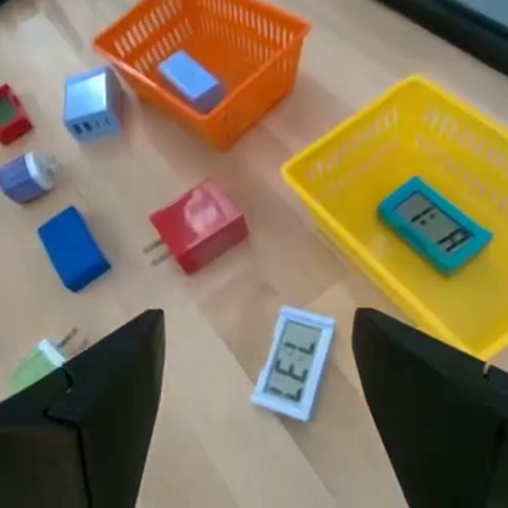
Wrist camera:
Prompt: Would moving the gripper 10 cm in its pointing direction leave it still before the red plug block at column 194, row 225? Reply YES or NO.
Response: YES

Prompt: Within 2 cm, is the end effector aimed at the red plug block at column 194, row 225? Reply YES or NO.
Response: NO

Prompt: does the blue block at column 72, row 247 fall within 44 cm of gripper tips
Reply YES or NO.
Response: YES

